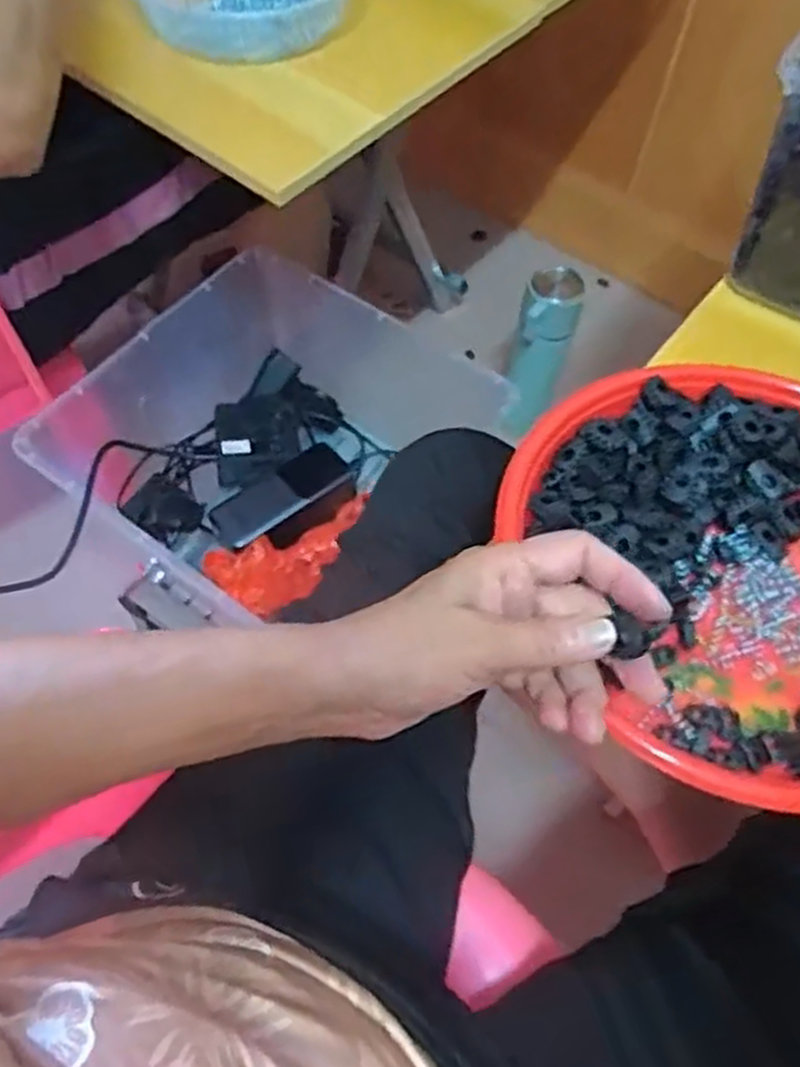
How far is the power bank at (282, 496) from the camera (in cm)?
74.3
